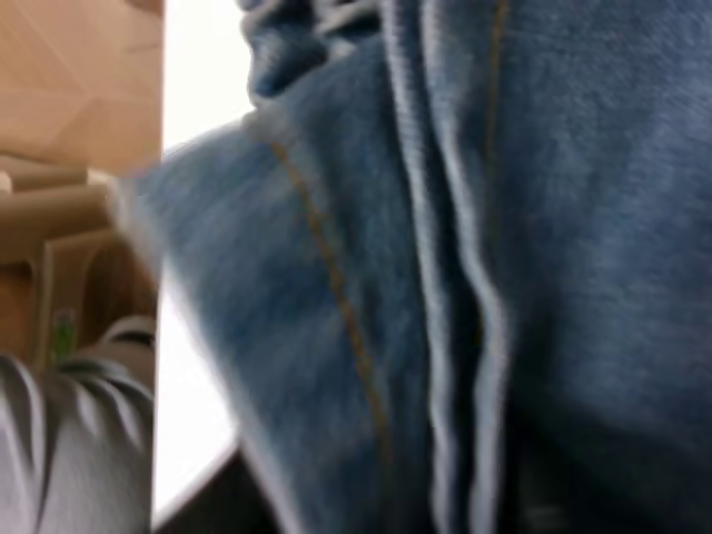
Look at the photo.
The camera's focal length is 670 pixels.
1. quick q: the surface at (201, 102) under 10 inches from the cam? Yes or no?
Yes
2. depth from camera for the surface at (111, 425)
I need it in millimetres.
Roughly 463 millimetres
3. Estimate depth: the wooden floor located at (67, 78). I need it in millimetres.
Roughly 834 millimetres
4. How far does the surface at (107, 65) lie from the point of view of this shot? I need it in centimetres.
Roughly 82.2 centimetres
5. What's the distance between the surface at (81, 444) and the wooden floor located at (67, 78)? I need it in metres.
Roughly 0.548 metres
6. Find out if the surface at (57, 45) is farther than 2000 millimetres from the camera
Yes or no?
No
